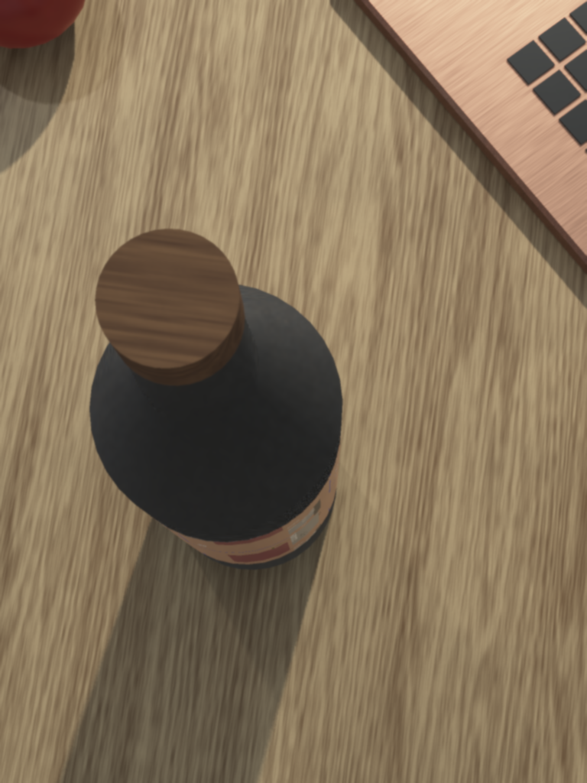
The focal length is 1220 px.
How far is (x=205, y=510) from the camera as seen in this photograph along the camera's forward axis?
0.346 m

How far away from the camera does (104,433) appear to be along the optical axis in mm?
351

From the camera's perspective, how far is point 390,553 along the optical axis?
53.8 cm

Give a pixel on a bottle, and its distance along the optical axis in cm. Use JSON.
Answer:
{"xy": [214, 403], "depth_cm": 29.1}

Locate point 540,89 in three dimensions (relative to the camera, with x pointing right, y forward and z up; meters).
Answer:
(0.115, 0.567, 0.141)

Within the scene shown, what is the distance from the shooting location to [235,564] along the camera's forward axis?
0.509 m

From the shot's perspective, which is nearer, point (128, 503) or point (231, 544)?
point (231, 544)

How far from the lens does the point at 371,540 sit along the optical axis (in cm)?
54.0

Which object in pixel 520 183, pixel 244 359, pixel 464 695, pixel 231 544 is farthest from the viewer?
pixel 520 183

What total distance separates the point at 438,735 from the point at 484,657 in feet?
0.128

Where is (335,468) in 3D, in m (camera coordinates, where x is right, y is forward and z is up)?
(0.014, 0.409, -0.026)

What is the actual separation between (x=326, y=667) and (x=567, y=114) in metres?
0.275

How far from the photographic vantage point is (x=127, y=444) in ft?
1.107

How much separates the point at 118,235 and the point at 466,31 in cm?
19.1

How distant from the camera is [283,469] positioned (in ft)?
1.121

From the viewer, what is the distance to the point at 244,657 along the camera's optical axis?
20.90 inches

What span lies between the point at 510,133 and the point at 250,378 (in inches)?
12.18

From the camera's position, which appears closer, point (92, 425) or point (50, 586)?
point (92, 425)
